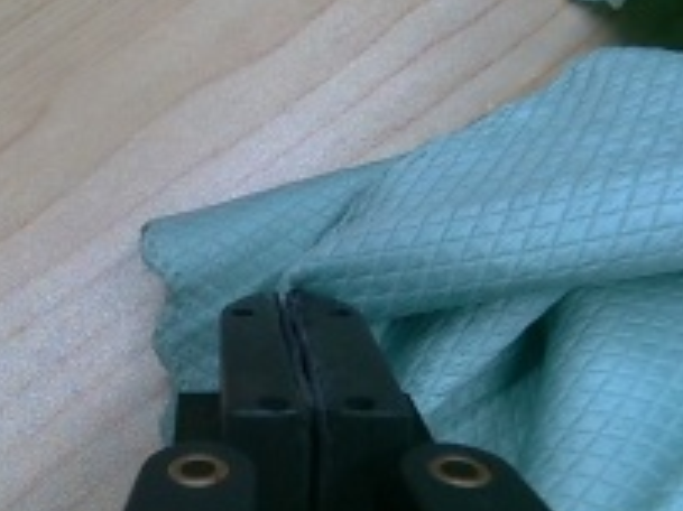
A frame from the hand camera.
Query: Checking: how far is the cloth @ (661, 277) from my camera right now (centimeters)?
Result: 10.5 centimeters
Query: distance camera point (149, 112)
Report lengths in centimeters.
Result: 13.1 centimeters
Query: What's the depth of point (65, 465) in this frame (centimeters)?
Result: 10.3 centimeters
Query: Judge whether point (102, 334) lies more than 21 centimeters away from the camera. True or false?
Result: False
